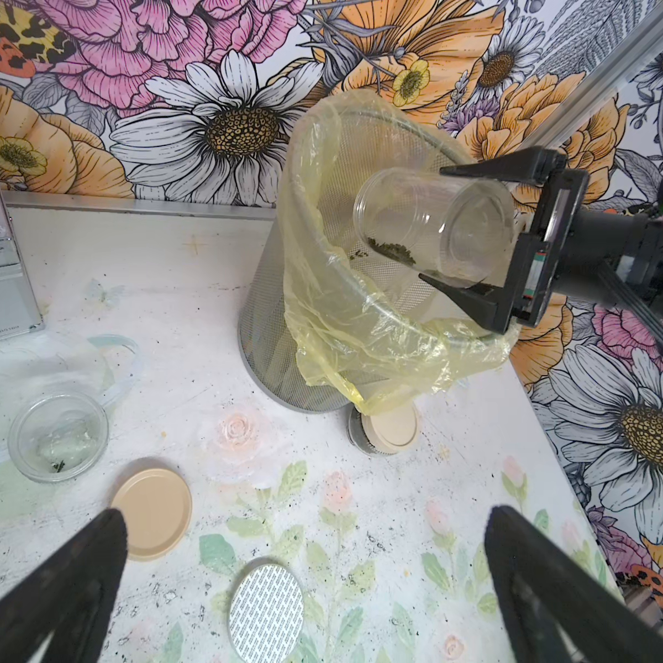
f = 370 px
| the yellow plastic bag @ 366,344 left/right of gripper | Right |
| the silver-white dotted lid @ 267,611 distance from fingertips | 0.377 m |
| the yellow plastic bag forward separation from the fingertips along the gripper's axis | 0.177 m |
| the loose tan disc lid @ 151,514 approach depth from fingertips | 0.196 m |
| the loose tan disc lid @ 151,514 horizontal side vs hand | Left |
